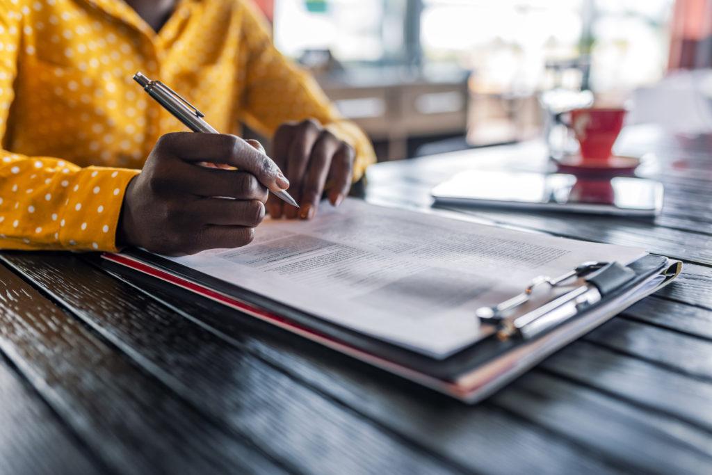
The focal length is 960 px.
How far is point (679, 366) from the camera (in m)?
0.51
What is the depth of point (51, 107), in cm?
98.5
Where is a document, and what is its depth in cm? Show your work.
Location: (398, 270)
Endpoints: (170, 259), (640, 256)
Size in pixels = √((640 - 170)² + (259 - 256)²) = 470 px
True size ≈ 29.6 cm
Depth = focal length · true size / size in pixels = 960 · 29.6 / 470 = 60.5 cm
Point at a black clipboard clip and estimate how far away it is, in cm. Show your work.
Location: (561, 304)
Endpoints: (481, 320), (630, 269)
Size in pixels = √((630 - 481)² + (320 - 269)²) = 157 px
True size ≈ 8.7 cm
Depth = focal length · true size / size in pixels = 960 · 8.7 / 157 = 53.2 cm
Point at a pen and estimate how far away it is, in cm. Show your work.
Location: (187, 114)
Endpoints: (138, 72), (298, 206)
Size in pixels = √((298 - 138)² + (206 - 72)²) = 209 px
True size ≈ 14.3 cm
Depth = focal length · true size / size in pixels = 960 · 14.3 / 209 = 65.7 cm
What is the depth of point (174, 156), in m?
0.63
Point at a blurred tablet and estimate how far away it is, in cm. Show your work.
Location: (553, 191)
Endpoints: (436, 187), (662, 198)
Size in pixels = √((662 - 436)² + (198 - 187)²) = 226 px
True size ≈ 21.0 cm
Depth = focal length · true size / size in pixels = 960 · 21.0 / 226 = 89.2 cm
